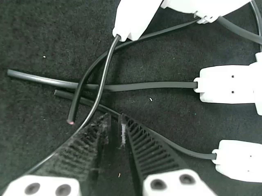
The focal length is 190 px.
Of pixel column 80, row 75 and pixel column 257, row 121, the one sitting further away is pixel column 257, row 121.
The distance from pixel column 229, row 184 to pixel column 123, row 111 is 0.126 meters.
Out of pixel column 229, row 184 and pixel column 63, row 64, closest to the camera is pixel column 63, row 64.
The range from the camera to pixel column 76, row 108 is 0.125 meters.
Measured point to point, pixel column 257, row 121 and pixel column 80, row 75 are 0.170 meters apart.
Relative to the camera, pixel column 123, row 111 sits at a depth of 0.144 meters.
In camera coordinates, pixel column 50, row 91 has a depth of 0.129 meters.
